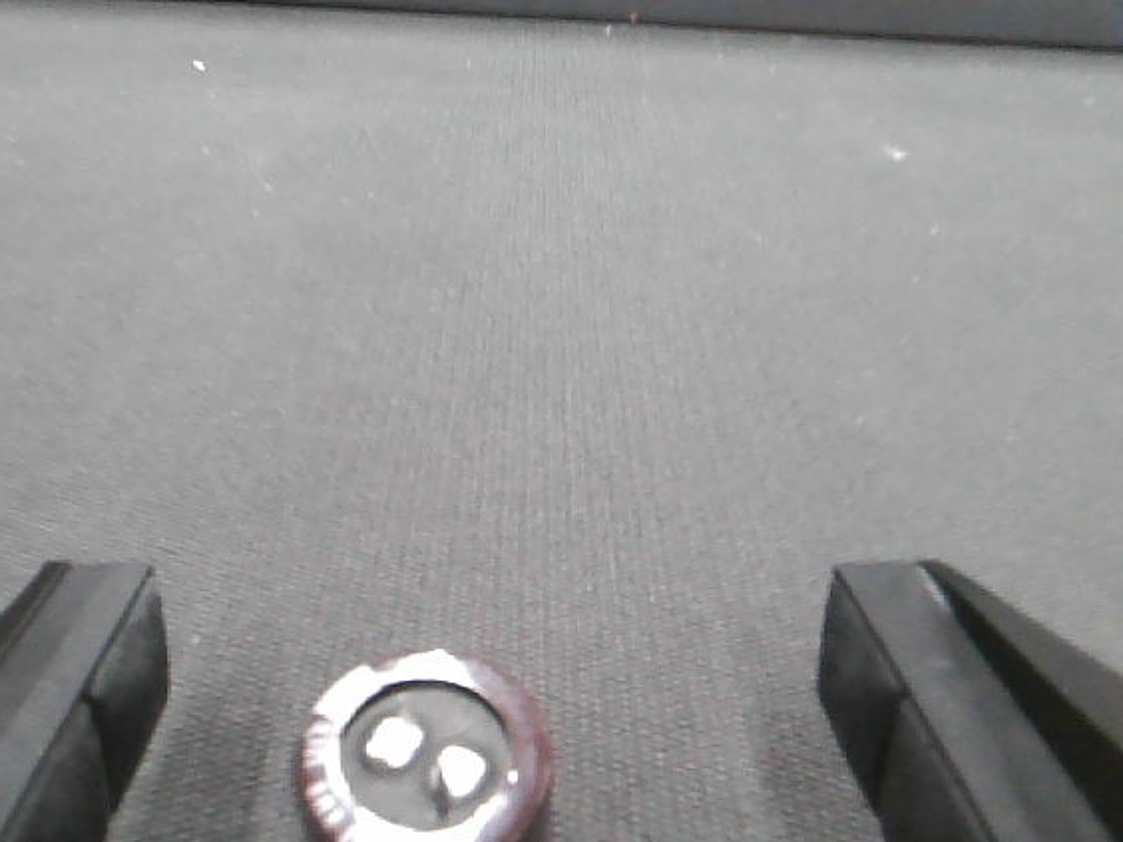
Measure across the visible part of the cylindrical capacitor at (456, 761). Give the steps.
Real span ~ 2.7 cm
Opposite edges: (303, 761), (552, 761)
Span in pixels = 552 - 303 = 249 px
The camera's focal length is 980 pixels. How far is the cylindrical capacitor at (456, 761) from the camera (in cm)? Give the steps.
Depth = focal length * real span / span in pixels = 980 * 2.7 / 249 = 10.6 cm
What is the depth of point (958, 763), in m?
0.076
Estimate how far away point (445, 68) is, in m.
0.426
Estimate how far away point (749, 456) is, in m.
0.220
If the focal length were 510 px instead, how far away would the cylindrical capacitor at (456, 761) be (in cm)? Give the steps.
Depth = focal length * real span / span in pixels = 510 * 2.7 / 249 = 5.5 cm
